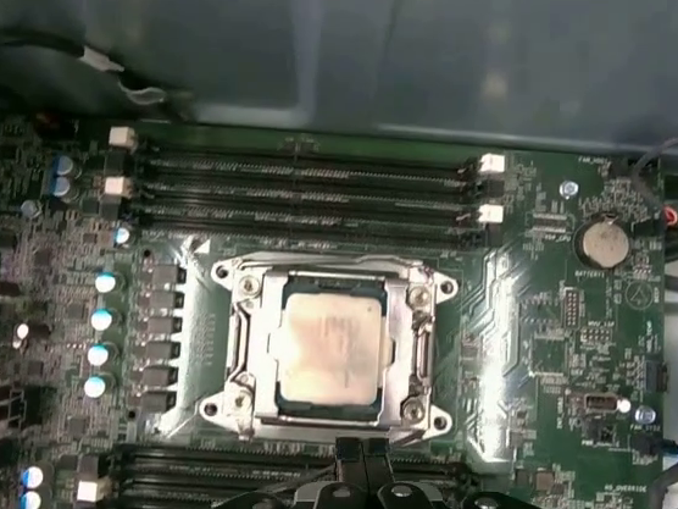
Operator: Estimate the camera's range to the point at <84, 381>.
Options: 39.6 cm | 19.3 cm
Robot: 19.3 cm
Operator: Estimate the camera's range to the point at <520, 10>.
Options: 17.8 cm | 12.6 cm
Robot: 12.6 cm
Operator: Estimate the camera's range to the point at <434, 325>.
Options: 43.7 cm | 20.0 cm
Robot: 20.0 cm
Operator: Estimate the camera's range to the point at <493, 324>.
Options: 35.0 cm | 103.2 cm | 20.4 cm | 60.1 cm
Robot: 20.4 cm
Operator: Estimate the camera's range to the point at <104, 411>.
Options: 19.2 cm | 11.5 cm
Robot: 19.2 cm
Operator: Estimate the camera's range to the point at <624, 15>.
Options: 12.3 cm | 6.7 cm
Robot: 12.3 cm
